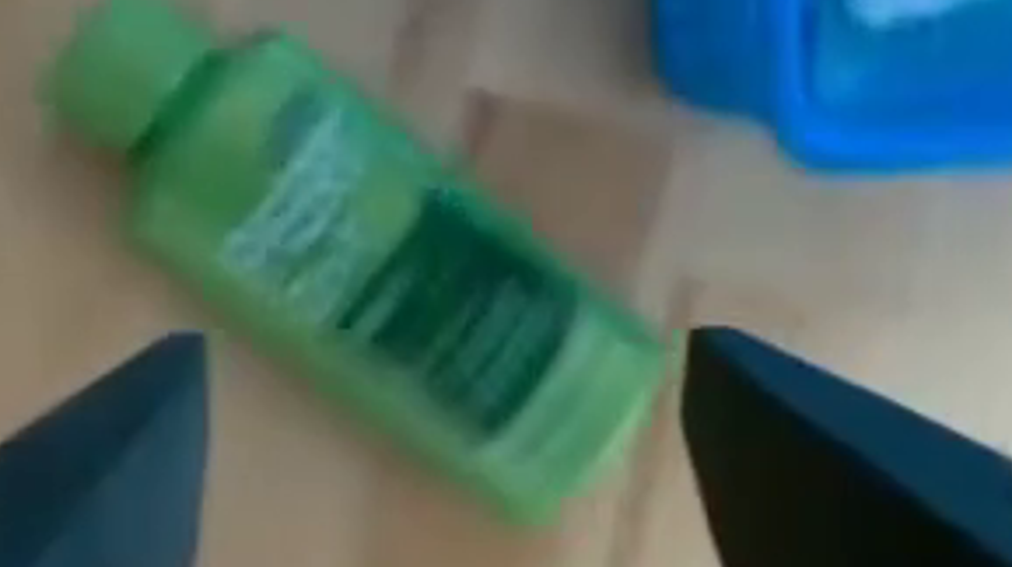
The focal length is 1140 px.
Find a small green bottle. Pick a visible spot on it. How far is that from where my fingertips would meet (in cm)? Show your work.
Where the fingertips would meet: pixel (468, 366), depth ≈ 10.9 cm
Small green bottle: pixel (362, 288), depth ≈ 16.2 cm
Forward = object depth - fingertip depth = 16.2 - 10.9 = 5.3 cm
Right of the fingertips ≈ -1.0 cm
Down from the fingertips ≈ -0.2 cm
Distance = √(forward² + right² + down²) = √(5.3² + (-1.0)² + (-0.2)²) = 5.4 cm
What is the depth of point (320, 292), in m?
0.16
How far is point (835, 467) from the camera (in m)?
0.08
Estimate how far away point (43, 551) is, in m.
0.06
